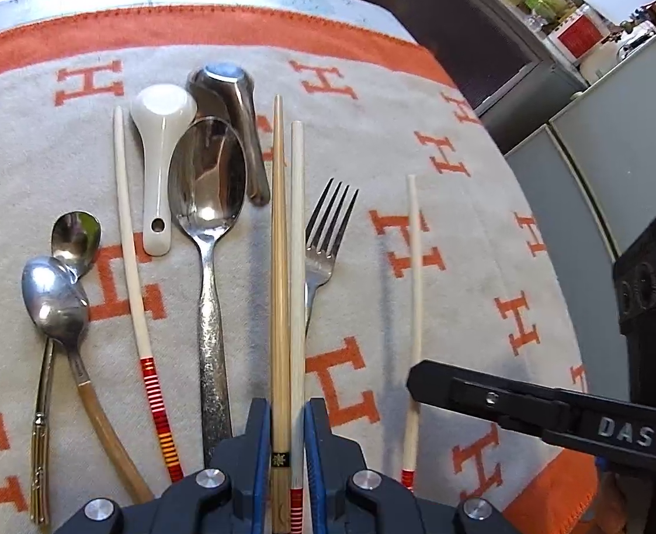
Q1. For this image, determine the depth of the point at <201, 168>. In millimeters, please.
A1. 161 millimeters

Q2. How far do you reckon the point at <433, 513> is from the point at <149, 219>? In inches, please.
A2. 6 inches

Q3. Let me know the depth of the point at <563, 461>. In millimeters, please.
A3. 227 millimeters

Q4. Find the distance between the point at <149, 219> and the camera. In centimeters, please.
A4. 15 centimeters

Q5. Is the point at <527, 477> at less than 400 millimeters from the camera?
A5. yes

